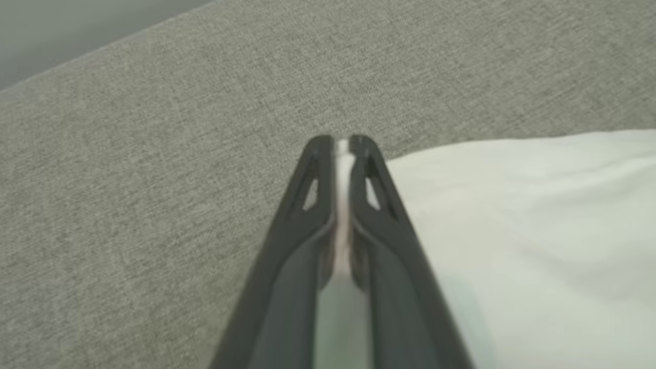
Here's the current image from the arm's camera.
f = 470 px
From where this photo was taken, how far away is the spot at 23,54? 0.353 metres
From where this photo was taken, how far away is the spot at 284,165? 0.151 metres
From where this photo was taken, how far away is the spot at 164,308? 0.134 metres
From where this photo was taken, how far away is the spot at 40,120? 0.164 metres
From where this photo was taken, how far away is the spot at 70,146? 0.158 metres
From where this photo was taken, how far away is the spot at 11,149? 0.159 metres
